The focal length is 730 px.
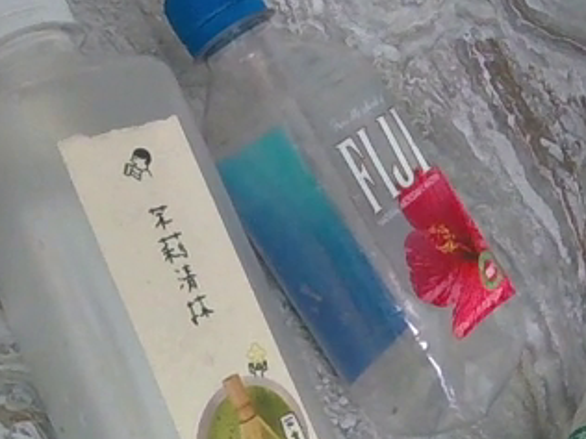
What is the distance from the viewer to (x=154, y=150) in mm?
176

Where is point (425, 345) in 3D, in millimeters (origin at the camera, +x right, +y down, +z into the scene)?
(39, 37, 217)

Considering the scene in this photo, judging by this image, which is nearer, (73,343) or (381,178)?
(73,343)

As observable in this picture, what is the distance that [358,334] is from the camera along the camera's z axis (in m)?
0.23

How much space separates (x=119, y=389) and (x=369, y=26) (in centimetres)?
21.1

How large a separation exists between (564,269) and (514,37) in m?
0.12

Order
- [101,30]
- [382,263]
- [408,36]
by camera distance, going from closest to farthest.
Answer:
[382,263]
[101,30]
[408,36]

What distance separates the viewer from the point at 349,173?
21.4 centimetres

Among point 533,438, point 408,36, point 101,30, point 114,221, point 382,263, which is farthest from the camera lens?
point 408,36

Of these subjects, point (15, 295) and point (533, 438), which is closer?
point (15, 295)

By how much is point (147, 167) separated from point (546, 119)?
255 mm

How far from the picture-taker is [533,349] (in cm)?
31.4

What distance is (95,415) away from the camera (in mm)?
167

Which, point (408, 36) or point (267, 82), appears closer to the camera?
point (267, 82)

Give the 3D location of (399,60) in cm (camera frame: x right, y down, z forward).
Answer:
(4.7, -7.0, 32.2)

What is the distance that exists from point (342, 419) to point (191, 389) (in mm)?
102

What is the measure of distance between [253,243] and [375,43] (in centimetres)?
12.2

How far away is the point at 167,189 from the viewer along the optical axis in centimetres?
17.5

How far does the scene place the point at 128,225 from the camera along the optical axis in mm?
167

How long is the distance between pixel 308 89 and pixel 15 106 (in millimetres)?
87

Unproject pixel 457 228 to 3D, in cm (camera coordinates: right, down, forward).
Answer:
(5.1, 0.3, 23.3)

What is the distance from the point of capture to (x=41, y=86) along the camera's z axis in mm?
169

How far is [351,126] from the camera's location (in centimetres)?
21.9
